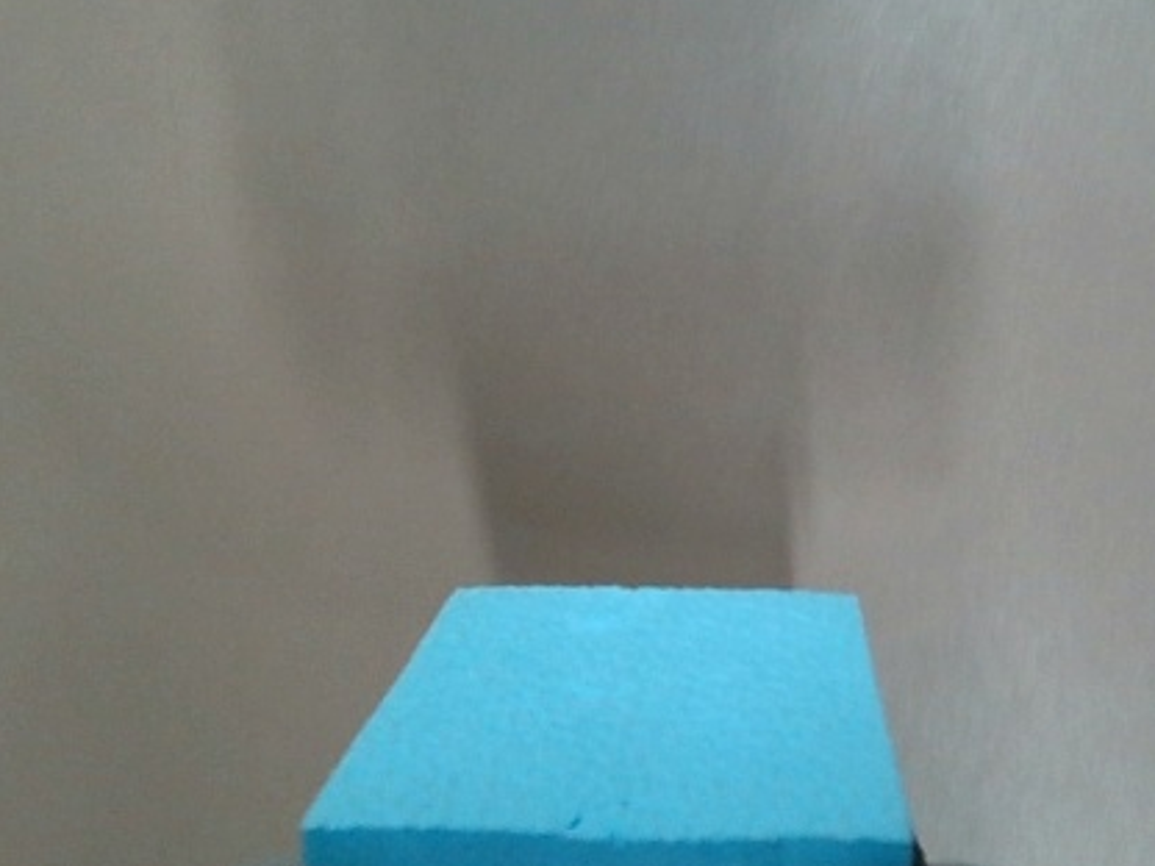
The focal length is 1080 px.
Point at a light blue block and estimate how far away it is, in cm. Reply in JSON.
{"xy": [609, 847], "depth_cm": 10.1}
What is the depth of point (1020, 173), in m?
0.205
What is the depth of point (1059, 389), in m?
0.210
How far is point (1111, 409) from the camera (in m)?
0.209
